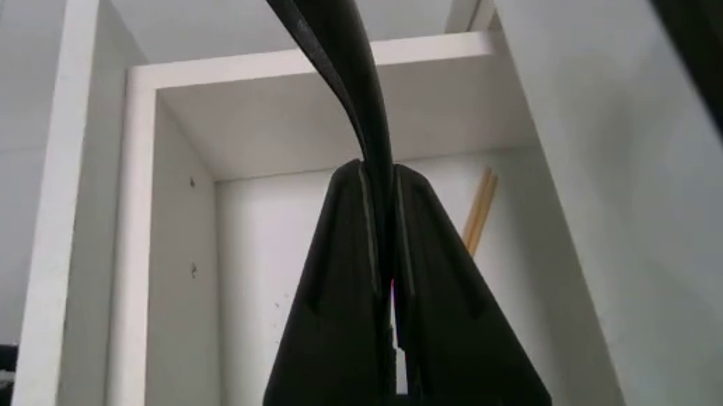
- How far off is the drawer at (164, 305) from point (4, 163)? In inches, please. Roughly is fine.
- about 31 inches
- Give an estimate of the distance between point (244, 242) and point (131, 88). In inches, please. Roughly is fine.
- about 6 inches
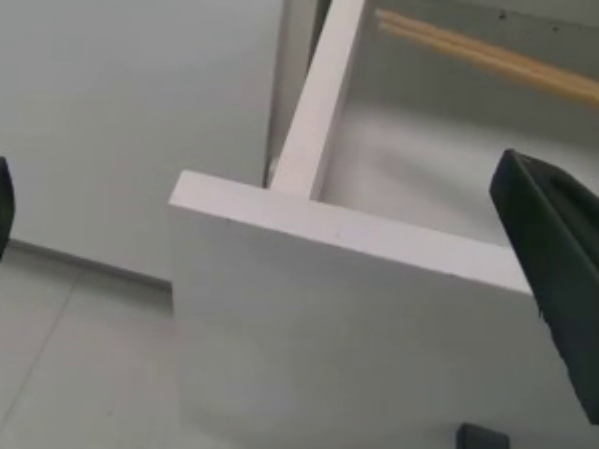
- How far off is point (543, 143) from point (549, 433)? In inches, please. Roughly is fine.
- about 11 inches
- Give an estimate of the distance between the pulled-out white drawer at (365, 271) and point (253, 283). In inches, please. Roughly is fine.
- about 2 inches
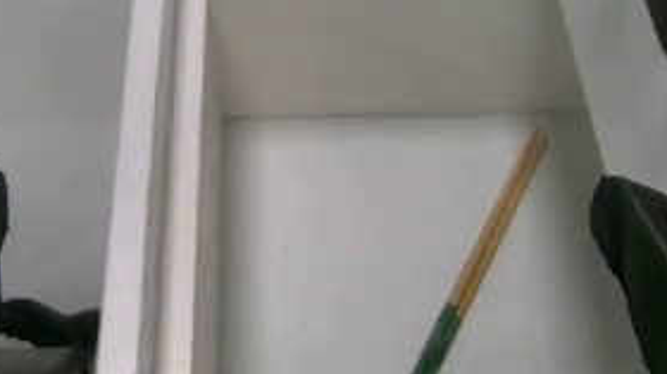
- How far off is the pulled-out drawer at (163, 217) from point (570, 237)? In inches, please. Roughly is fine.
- about 12 inches
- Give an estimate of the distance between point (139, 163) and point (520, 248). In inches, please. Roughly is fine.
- about 11 inches
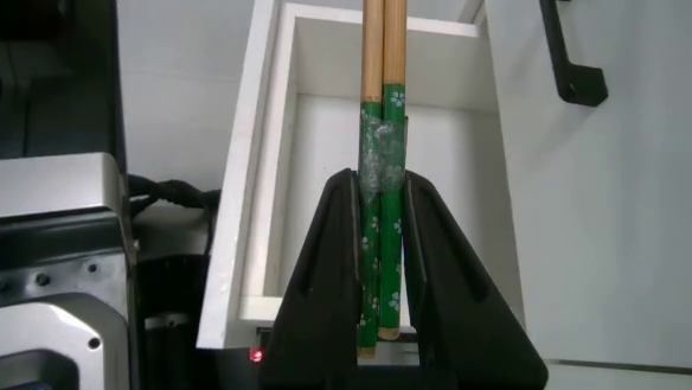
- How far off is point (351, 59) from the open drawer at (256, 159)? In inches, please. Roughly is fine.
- about 8 inches
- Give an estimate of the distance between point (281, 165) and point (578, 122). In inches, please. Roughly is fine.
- about 10 inches
